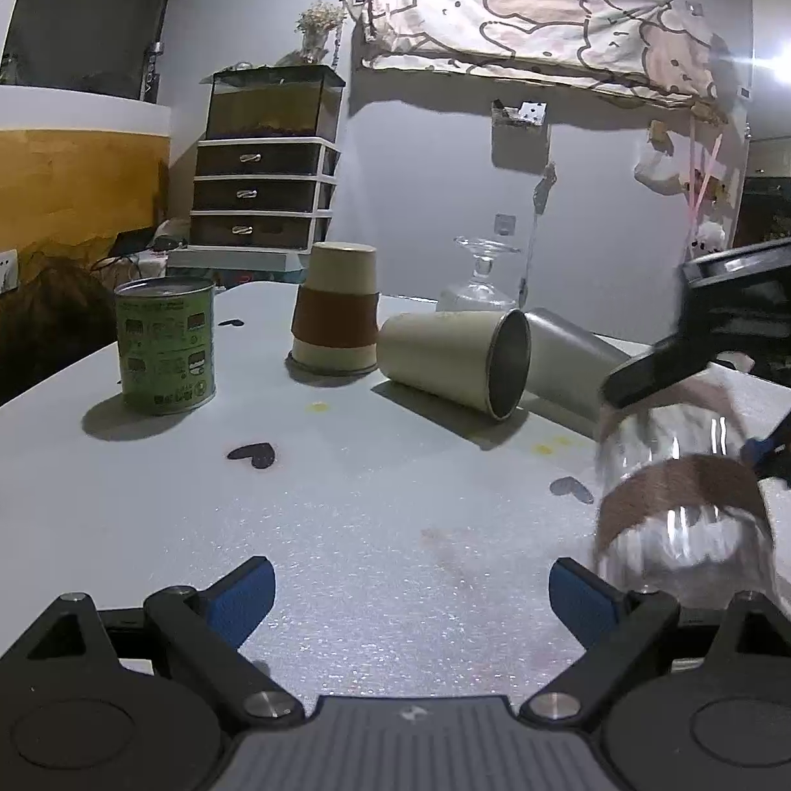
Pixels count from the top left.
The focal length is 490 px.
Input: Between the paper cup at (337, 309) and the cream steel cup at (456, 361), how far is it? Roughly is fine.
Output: 114 mm.
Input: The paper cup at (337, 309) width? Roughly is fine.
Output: 69 mm.
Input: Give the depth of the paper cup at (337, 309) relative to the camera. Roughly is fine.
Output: 372 mm.
